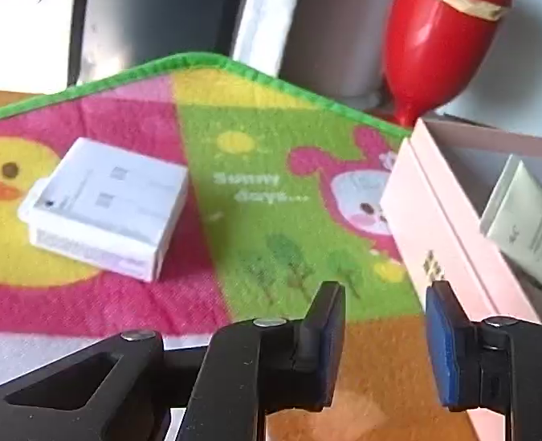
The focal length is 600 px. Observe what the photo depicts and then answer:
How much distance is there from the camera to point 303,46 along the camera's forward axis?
57.15 inches

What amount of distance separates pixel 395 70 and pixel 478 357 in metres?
1.261

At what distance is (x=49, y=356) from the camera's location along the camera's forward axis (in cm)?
24.1

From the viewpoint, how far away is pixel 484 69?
162.9cm

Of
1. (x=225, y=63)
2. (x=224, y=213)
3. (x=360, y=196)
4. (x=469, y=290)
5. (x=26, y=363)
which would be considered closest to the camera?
(x=26, y=363)

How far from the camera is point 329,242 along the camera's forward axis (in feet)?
1.121

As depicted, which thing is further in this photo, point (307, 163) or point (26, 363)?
point (307, 163)

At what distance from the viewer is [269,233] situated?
0.338m

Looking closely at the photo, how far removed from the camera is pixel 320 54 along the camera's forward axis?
1465mm

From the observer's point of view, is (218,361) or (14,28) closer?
(218,361)

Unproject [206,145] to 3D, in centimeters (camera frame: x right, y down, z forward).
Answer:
(-4.2, -4.8, 38.9)

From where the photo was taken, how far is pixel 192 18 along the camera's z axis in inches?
48.01

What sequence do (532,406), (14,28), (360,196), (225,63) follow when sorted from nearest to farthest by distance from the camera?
(532,406) < (360,196) < (225,63) < (14,28)

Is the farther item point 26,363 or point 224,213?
point 224,213

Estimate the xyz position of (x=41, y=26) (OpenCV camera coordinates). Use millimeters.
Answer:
(-539, -420, 1253)

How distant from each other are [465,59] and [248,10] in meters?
0.478

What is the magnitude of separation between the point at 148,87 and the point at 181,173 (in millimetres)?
122

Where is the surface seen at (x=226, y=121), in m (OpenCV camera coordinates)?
(-0.031, -0.068, 0.416)

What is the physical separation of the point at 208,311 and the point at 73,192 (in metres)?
0.088

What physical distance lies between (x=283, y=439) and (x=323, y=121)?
26.3 centimetres

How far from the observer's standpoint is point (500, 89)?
5.437 ft

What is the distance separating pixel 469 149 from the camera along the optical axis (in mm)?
355

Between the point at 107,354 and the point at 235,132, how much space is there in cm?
32.5
